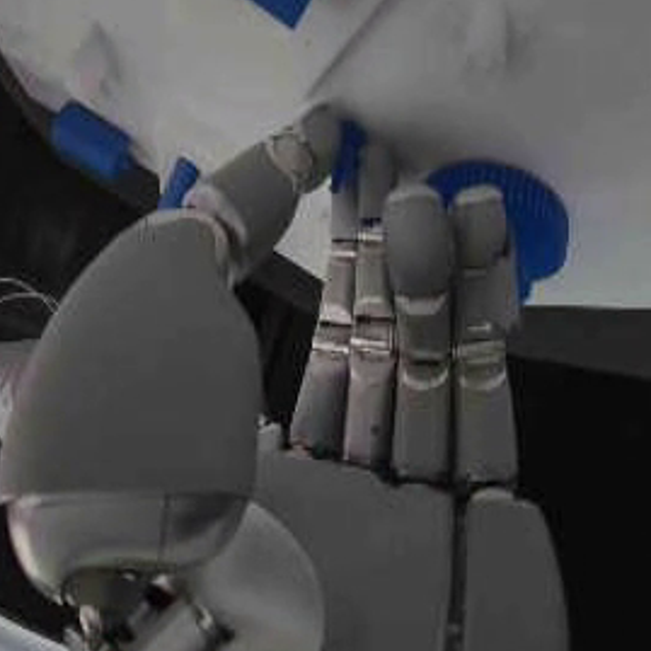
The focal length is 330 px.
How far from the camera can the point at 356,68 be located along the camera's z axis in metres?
0.083

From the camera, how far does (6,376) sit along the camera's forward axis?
23.6 centimetres

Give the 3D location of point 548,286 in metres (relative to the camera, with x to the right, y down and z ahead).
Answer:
(0.112, -0.012, 0.146)

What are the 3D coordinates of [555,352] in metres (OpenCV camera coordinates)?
(0.202, 0.024, 0.256)

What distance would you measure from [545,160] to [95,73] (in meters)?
0.191

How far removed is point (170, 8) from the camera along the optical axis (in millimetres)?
80

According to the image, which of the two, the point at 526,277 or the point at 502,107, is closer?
the point at 502,107

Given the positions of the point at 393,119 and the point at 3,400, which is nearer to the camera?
the point at 393,119

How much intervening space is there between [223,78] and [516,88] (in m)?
0.101

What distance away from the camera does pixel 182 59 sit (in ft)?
0.338

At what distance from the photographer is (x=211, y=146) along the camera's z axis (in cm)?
15.7

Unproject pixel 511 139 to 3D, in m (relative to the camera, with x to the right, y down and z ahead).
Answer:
(0.056, -0.041, 0.082)

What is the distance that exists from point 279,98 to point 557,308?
17.8 cm

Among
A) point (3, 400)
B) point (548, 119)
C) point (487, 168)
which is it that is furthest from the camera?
point (3, 400)

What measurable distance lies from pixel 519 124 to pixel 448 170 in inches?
1.22

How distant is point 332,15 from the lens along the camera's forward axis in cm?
6.3

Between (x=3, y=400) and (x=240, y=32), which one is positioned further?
(x=3, y=400)

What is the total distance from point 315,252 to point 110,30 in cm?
19.6

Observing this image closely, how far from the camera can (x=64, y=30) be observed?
0.091 metres

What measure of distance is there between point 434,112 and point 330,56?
3.4 centimetres

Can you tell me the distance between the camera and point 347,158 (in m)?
0.109

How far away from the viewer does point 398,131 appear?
0.102m

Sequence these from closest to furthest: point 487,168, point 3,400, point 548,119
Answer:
point 548,119, point 487,168, point 3,400
